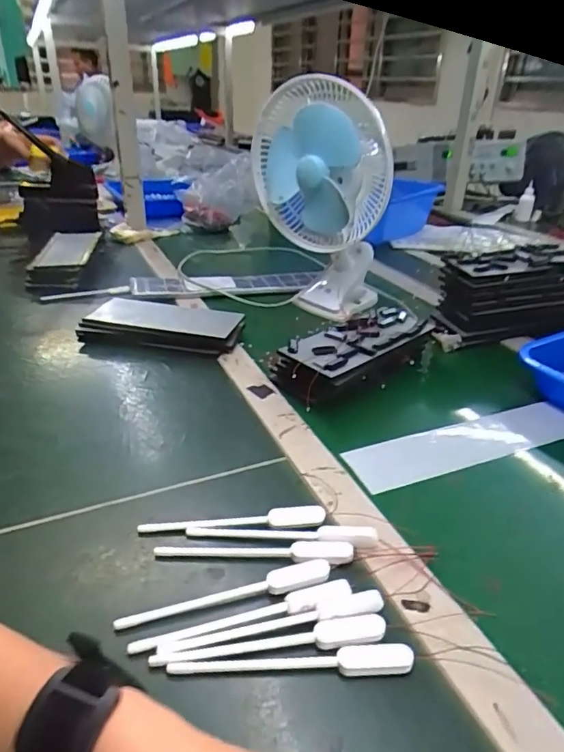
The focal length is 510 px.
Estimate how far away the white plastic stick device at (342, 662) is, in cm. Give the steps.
Endpoints: (166, 671), (415, 659)
Physical size ≈ 15.0 cm
Size in the image = sqrt((415 - 166)^2 + (671 - 659)^2) = 249 px
Depth = focal length * physical size / size in the image = 510 * 15.0 / 249 = 30.7 cm
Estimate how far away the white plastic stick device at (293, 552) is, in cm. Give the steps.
Endpoints: (153, 553), (354, 553)
Physical size ≈ 15.0 cm
Size in the image = 354 - 153 = 201 px
Depth = focal length * physical size / size in the image = 510 * 15.0 / 201 = 38.1 cm
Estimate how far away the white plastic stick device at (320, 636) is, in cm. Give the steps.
Endpoints: (149, 665), (386, 625)
Physical size ≈ 14.8 cm
Size in the image = sqrt((386 - 149)^2 + (665 - 625)^2) = 240 px
Depth = focal length * physical size / size in the image = 510 * 14.8 / 240 = 31.4 cm
